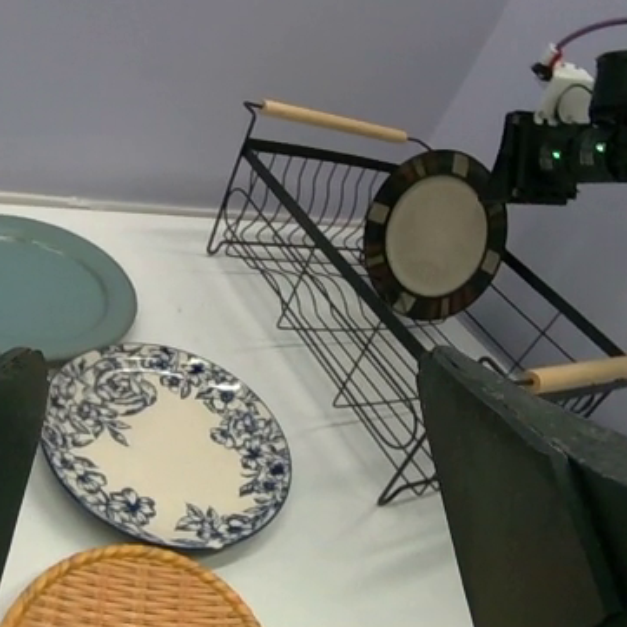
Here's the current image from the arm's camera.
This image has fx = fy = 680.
Q: Do we move right or left to line up with the floral plate located at (x=158, y=440)?
A: right
B: left
A: B
Q: The floral plate located at (x=158, y=440): still ahead of the fingertips after they advance 3.7 inches in the direction they face?
A: No
B: Yes
A: B
Q: Along the approach direction, how far must the gripper still advance to reach the woven plate located at (x=127, y=617)?
A: 2.0 inches
B: 3.9 inches
C: 0.5 inches
D: 1.0 inches
A: D
Q: I need to line up with the woven plate located at (x=127, y=617). How far sideways?
A: left by 3.0 inches
B: right by 3.0 inches
A: A
